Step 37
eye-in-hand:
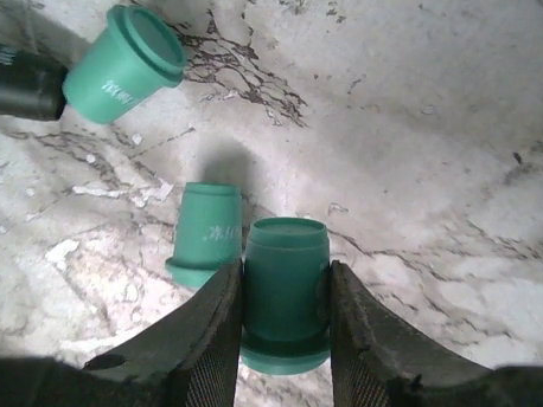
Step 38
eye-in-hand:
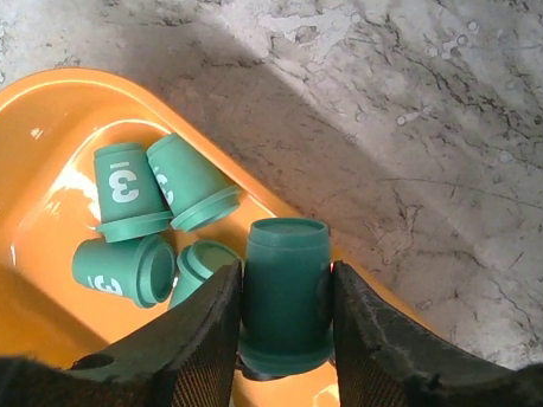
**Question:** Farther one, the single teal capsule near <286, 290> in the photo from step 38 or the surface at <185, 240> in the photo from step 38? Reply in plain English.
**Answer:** The surface at <185, 240> in the photo from step 38 is more distant.

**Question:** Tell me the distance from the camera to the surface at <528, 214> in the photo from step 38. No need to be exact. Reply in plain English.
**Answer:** It's about 24 centimeters away.

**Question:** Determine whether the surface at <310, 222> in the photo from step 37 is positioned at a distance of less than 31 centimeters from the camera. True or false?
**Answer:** True.

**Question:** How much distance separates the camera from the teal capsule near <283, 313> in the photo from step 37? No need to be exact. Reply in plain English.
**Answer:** Close to 14 centimeters.

